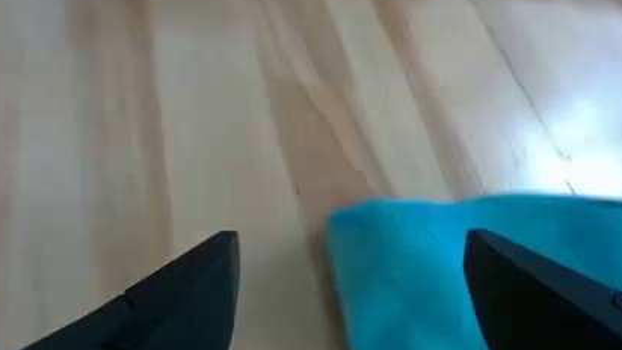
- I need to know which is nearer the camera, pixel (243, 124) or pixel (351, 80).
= pixel (243, 124)
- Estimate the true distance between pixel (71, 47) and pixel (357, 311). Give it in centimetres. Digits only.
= 14.4
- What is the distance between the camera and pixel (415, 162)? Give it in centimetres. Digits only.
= 20.6
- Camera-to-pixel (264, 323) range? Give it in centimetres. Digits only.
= 15.0
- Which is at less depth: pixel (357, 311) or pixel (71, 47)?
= pixel (357, 311)
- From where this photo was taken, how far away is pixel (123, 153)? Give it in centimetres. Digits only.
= 16.8
